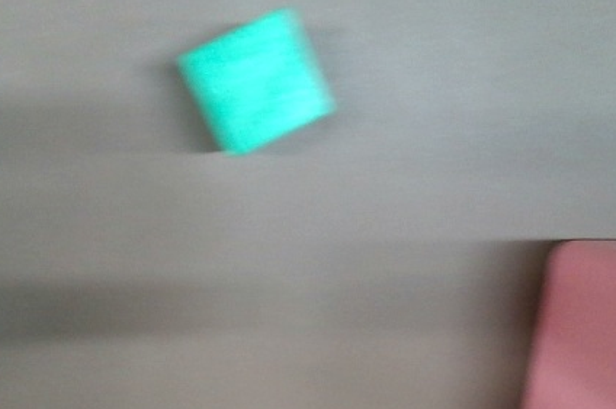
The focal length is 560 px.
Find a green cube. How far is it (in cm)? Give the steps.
Pixel: (256, 83)
Edges: (232, 30), (282, 135)
Apparent size = sqrt((282 - 232)**2 + (135 - 30)**2) = 116 px
Physical size ~ 4.7 cm
Depth = focal length * physical size / apparent size = 560 * 4.7 / 116 = 22.7 cm
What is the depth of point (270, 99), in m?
0.238
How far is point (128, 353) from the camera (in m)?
0.320
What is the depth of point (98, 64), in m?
0.276
